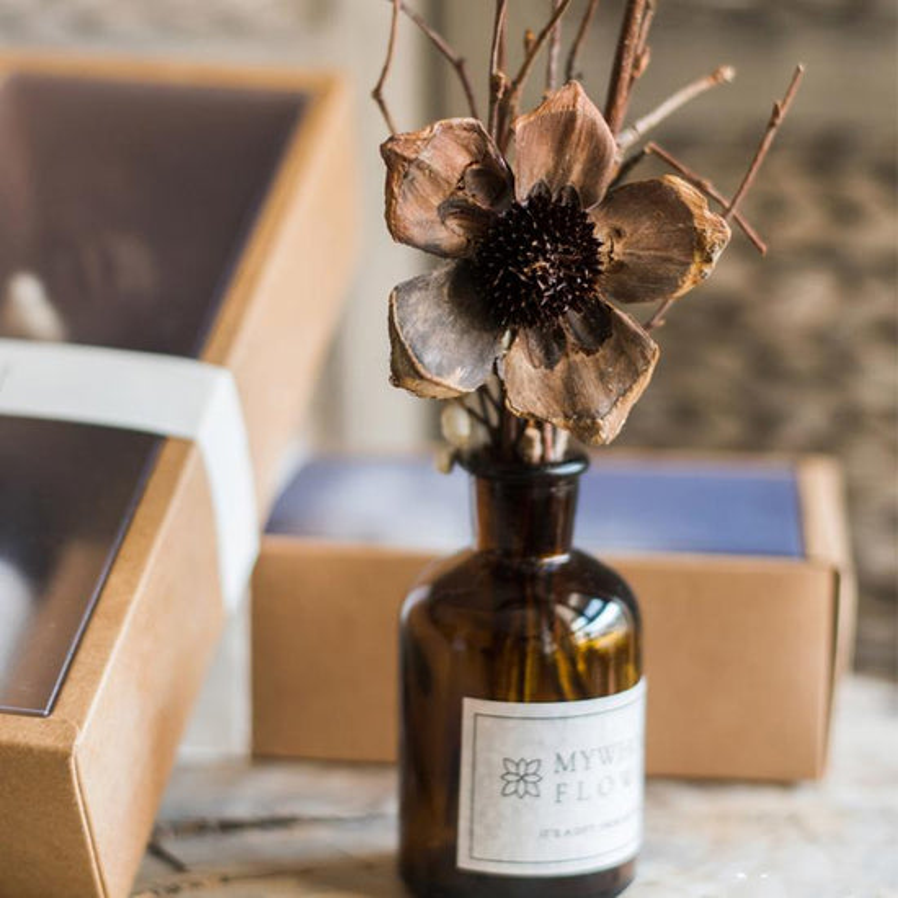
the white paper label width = 59 mm
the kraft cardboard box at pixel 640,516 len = 192 mm
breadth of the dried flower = 85 mm
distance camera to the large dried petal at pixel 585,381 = 537 mm
